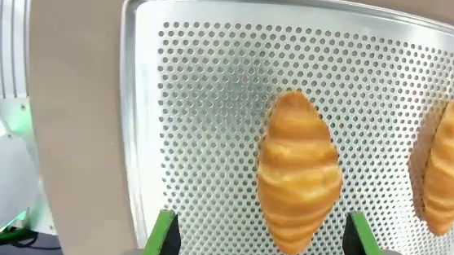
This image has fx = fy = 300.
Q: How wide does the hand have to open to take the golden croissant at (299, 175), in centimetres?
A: About 6.6 cm across.
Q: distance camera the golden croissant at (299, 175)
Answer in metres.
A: I'd say 0.213 m.
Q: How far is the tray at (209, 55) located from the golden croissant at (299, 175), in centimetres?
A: roughly 11.6 cm
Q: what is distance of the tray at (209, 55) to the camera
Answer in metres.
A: Its depth is about 0.225 m.
